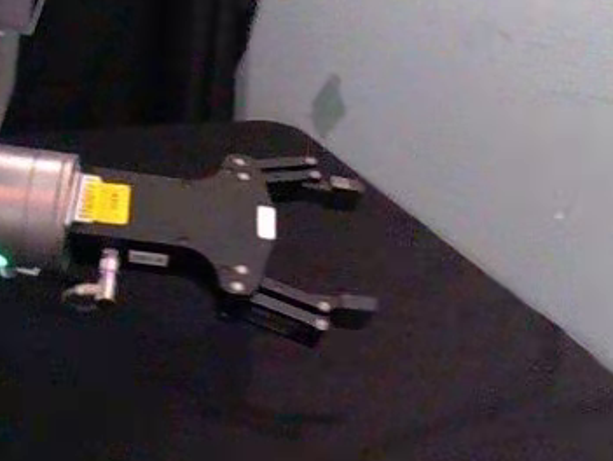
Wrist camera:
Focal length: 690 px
What's the range from the camera to the spot at column 285, row 322? I need it in cm.
31.4 centimeters
how about the spot at column 261, row 451, is it farther than 20 centimeters from the camera
Yep
What depth does the camera see the spot at column 371, row 20 at? I need it in cm.
70.6 centimeters
How far away does the spot at column 413, row 124 sit from the point where this was shot? I need it in cm.
66.8 centimeters
Distance of the spot at column 68, row 400 from the lens? I need it in cm.
38.6 centimeters
